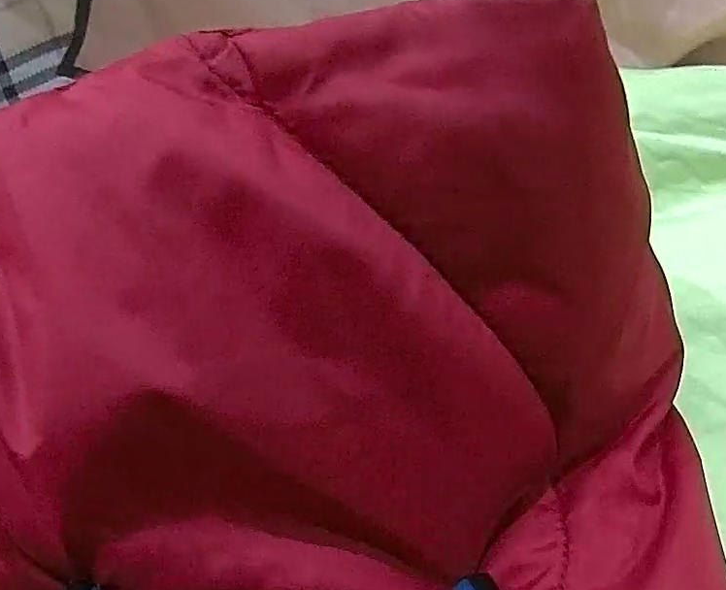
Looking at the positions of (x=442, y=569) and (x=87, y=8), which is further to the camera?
(x=87, y=8)

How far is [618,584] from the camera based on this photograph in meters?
0.095

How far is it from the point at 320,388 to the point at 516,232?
1.66 inches

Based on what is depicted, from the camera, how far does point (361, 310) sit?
0.093 m

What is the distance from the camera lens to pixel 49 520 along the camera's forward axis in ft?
0.281

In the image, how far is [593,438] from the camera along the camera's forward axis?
0.115 metres

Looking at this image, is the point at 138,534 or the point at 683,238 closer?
the point at 138,534

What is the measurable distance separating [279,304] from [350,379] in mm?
17

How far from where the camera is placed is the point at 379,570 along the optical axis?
0.100 m

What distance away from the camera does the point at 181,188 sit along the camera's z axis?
8.8cm

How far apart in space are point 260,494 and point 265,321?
2.9 cm

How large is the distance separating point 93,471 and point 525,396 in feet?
0.246

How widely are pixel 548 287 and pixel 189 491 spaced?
0.071 metres

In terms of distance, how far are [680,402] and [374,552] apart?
0.110 meters

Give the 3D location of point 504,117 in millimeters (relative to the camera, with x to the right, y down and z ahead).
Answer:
(23, -29, 93)

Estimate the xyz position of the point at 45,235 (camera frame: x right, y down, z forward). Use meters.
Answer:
(-0.051, -0.012, 0.089)

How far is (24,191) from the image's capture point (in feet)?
0.297

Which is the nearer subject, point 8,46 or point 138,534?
point 138,534

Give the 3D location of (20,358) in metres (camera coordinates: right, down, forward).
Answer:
(-0.055, 0.008, 0.085)

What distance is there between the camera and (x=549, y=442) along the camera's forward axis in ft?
0.351

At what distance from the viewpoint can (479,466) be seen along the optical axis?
0.336 ft
